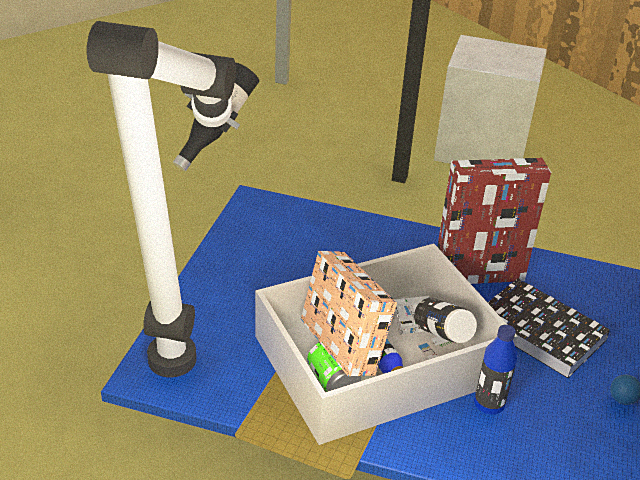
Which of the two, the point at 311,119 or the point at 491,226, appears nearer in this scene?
the point at 491,226

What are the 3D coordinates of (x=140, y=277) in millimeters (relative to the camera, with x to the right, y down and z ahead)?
(-583, 122, 2921)

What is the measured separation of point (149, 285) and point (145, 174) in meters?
0.272

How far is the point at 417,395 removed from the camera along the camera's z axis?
1.633 metres

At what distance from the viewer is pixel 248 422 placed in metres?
1.622

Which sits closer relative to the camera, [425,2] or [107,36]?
[107,36]

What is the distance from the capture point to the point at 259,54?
13.923 ft

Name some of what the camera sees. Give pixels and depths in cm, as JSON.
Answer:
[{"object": "card", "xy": [438, 347], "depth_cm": 179.5}, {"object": "ball", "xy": [625, 389], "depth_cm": 166.8}]

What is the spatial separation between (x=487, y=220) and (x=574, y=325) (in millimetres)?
276

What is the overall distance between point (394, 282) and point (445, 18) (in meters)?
3.111

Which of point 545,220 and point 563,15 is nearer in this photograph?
point 545,220

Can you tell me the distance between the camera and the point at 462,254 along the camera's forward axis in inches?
75.08

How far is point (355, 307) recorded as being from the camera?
1.569 m

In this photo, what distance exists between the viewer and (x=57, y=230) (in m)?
3.096

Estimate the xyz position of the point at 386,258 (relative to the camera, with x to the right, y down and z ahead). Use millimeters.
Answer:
(135, 38, 1826)

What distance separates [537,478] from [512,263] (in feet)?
1.744

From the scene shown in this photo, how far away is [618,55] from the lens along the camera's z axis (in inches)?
158.43

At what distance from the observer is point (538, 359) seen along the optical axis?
1.785 meters
